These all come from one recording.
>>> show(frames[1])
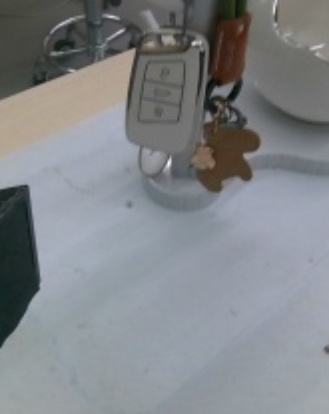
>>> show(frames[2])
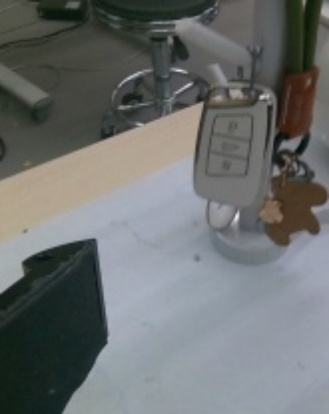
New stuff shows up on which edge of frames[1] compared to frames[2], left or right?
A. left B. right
B.

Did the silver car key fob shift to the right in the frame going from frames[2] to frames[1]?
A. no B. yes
A.

